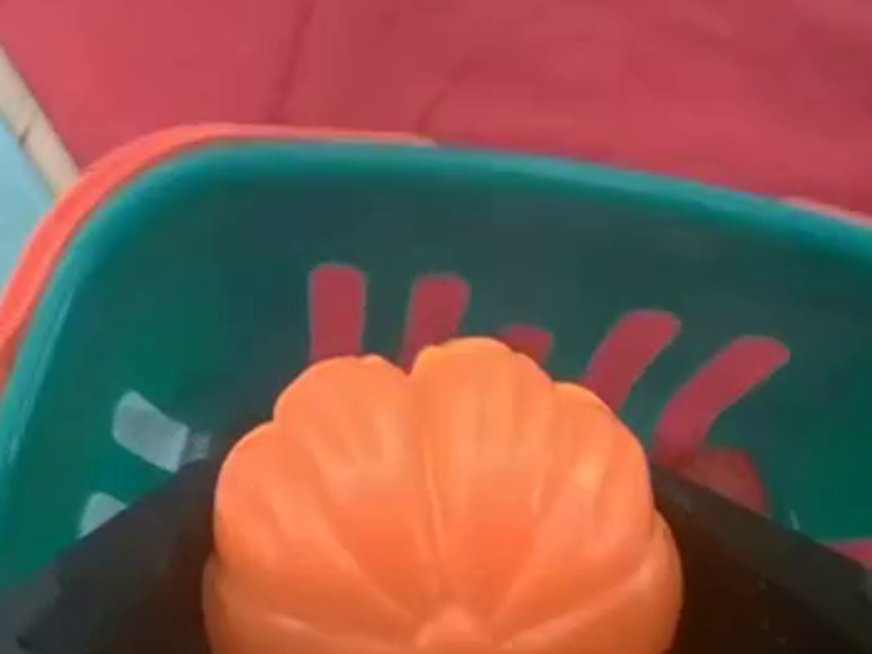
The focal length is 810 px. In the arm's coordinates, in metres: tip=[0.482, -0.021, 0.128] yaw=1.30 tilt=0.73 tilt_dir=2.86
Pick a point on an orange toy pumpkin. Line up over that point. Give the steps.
Orange toy pumpkin: pixel (426, 573)
Where the gripper would land: (409, 514)
Gap right in the image ~ -0.003 m
Gap up in the image ~ -0.012 m
Image right, in the arm's axes = (cos(yaw), sin(yaw)) = (cos(1.30), sin(1.30)) = (0.267, 0.964)
Image up, in the arm's axes = (-sin(yaw), cos(yaw)) = (-0.964, 0.267)
Move = gap right * image right + gap up * image up = -0.003 * (0.267, 0.964) + (-0.012) * (-0.964, 0.267) = (0.011, -0.006) m
Target = tip + move = (0.482, -0.021) + (0.011, -0.006) = (0.493, -0.027) m
Length of the move = sqrt(0.011**2 + (-0.006)**2) = 0.013 m
Lined up before the move (within 0.02 m)? 0.013 < 0.02, so yes
